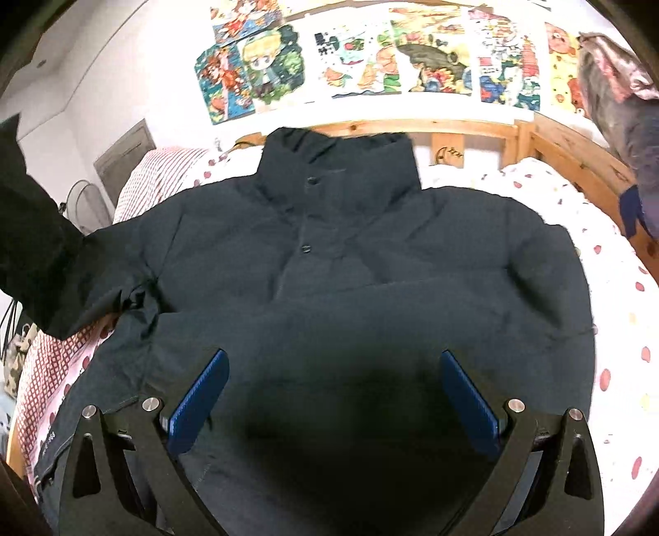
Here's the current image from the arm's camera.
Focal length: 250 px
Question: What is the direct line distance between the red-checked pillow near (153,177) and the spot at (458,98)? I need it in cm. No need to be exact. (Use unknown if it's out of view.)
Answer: about 89 cm

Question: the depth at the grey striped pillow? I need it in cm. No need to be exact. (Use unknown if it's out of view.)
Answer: unknown

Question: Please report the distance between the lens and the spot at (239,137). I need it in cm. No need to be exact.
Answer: about 93 cm

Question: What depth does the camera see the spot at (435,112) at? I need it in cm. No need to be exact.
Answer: about 68 cm

